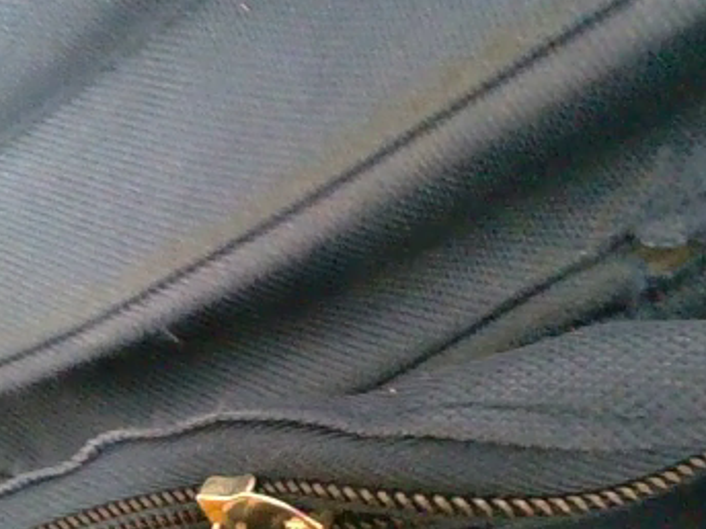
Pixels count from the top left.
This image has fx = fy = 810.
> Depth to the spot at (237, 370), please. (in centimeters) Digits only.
9.1
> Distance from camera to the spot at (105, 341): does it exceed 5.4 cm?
Yes
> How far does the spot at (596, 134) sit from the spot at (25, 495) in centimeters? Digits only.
7.2
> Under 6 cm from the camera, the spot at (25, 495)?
No
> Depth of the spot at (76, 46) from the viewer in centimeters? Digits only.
8.9
